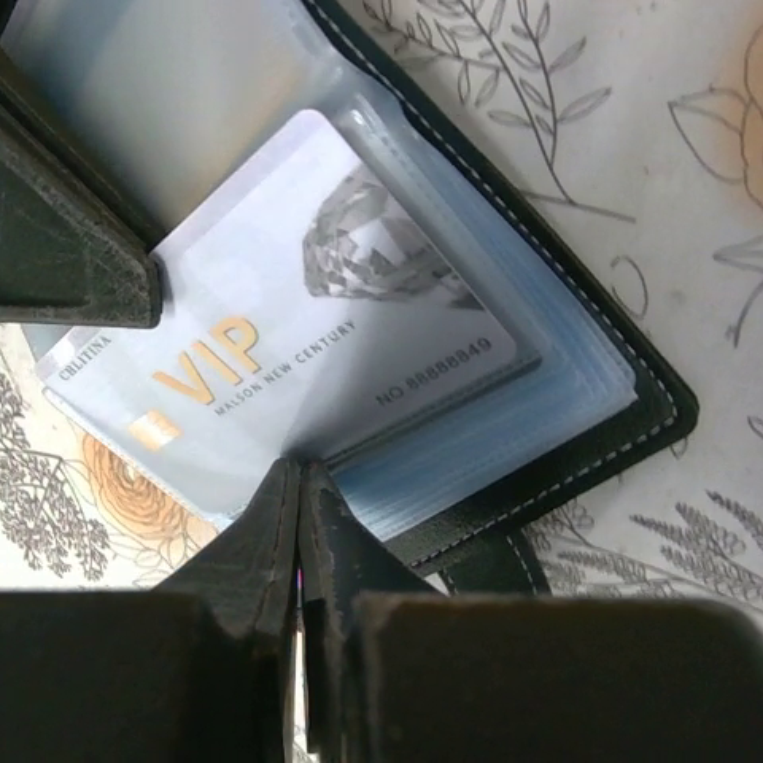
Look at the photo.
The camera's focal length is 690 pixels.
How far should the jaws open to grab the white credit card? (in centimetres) 6
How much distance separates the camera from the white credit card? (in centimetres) 14
